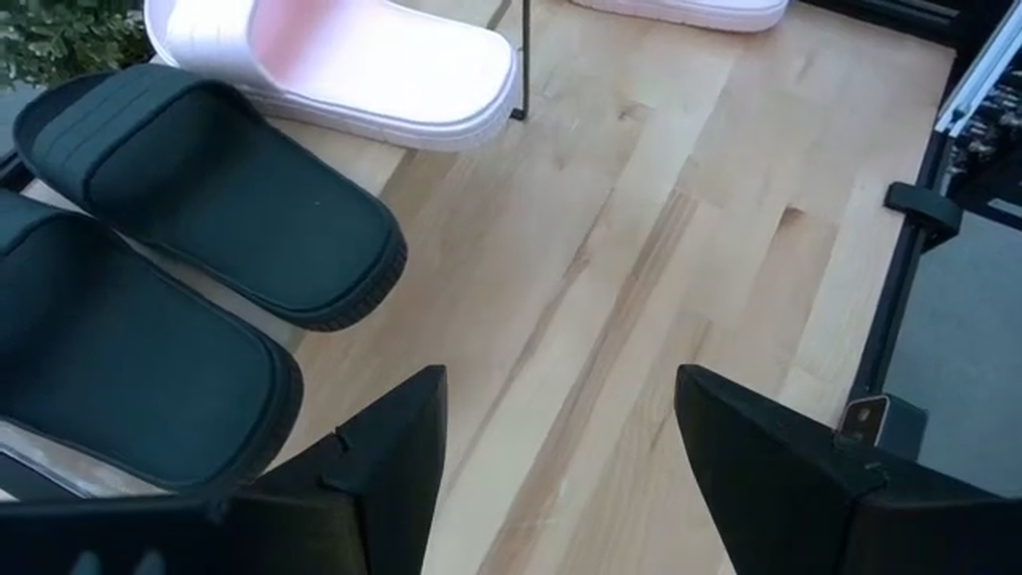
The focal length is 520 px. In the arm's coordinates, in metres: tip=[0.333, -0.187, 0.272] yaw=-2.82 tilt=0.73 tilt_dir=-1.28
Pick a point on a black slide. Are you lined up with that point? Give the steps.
Black slide: at (299, 262)
Going straight down, the gripper lands at: (521, 463)
Offset right in the picture ≈ -0.096 m
Offset up in the picture ≈ 0.067 m
Picture right, in the arm's axes = (cos(yaw), sin(yaw)) = (cos(-2.82), sin(-2.82)) = (-0.949, -0.316)
Picture up, in the arm's axes = (-sin(yaw), cos(yaw)) = (0.316, -0.949)
Move = offset right × picture right + offset up × picture up = -0.096 × (-0.949, -0.316) + 0.067 × (0.316, -0.949) = (0.112, -0.033) m
Goal = tip + move = (0.333, -0.187) + (0.112, -0.033) = (0.445, -0.220) m
Length of the move = √(0.112² + (-0.033)²) = 0.117 m
Lined up (within 0.02 m)? 0.117 ≥ 0.02, so no
